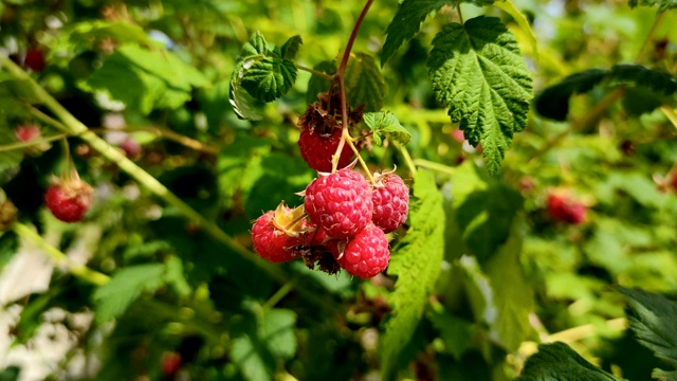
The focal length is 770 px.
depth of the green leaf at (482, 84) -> approx. 21.9cm
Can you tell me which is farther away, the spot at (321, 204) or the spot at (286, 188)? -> the spot at (286, 188)
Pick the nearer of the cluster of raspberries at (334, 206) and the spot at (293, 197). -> the cluster of raspberries at (334, 206)
